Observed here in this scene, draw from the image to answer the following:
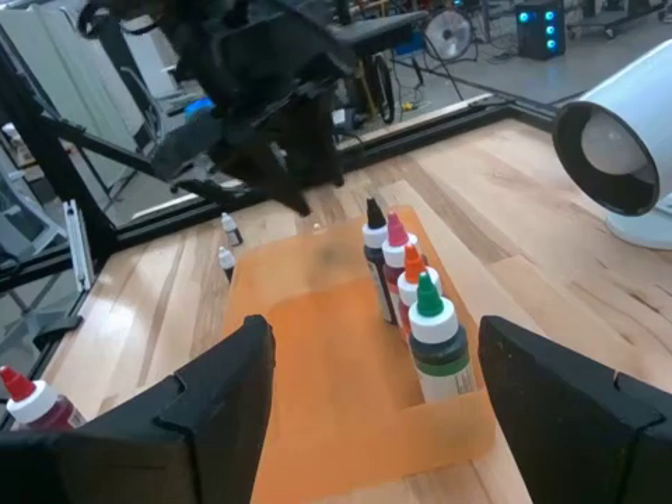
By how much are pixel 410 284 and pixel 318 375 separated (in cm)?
14.1

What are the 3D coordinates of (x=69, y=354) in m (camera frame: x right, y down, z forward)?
(-0.315, 0.122, 0.534)

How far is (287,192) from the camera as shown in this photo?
338 millimetres

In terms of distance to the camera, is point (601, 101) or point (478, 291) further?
point (478, 291)

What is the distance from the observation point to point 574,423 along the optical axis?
0.07 meters

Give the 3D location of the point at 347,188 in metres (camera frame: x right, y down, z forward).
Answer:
(0.019, -0.100, 0.721)

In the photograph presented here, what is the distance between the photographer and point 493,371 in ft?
0.32

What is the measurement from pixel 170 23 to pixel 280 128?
10.9cm

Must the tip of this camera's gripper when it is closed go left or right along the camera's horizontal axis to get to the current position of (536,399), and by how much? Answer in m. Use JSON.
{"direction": "right", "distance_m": 0.026}

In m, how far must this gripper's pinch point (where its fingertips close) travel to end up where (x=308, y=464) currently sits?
0.20

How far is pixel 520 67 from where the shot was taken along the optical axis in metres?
4.06

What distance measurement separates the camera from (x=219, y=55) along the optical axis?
11.96 inches

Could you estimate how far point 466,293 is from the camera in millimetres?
422

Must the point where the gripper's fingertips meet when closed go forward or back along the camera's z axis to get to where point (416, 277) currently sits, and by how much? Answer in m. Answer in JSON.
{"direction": "forward", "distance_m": 0.178}

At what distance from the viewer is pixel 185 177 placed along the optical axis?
31.4 cm

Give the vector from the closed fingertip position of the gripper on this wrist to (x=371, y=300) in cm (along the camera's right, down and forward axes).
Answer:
(2.5, 2.9, 34.5)

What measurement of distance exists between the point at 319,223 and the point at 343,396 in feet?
1.06

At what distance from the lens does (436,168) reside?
686 millimetres

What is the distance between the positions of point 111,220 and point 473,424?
2.465ft

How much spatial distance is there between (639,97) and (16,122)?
2.487 ft

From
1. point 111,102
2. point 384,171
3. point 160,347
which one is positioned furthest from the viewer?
point 111,102

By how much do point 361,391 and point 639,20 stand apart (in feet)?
17.39

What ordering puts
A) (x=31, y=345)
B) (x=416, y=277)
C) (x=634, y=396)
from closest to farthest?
(x=634, y=396) < (x=416, y=277) < (x=31, y=345)

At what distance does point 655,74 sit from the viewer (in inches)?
13.31

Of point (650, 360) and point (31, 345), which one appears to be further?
point (31, 345)

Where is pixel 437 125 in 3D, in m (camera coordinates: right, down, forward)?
(0.182, -0.227, 0.817)

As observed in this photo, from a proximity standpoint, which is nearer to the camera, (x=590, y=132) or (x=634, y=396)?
(x=634, y=396)
